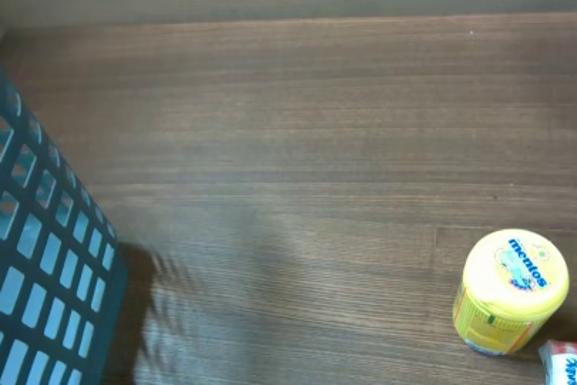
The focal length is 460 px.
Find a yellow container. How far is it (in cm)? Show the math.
Location: (513, 291)
Edges: (469, 256), (541, 323)
Span in the image = √((541 − 469)² + (323 − 256)²) = 98 px
True span ≈ 5.5 cm
Distance from the camera = focal length × true span / span in the image = 460 × 5.5 / 98 = 25.8 cm
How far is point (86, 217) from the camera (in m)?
0.342
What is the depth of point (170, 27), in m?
0.604
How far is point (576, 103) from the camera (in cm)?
42.8
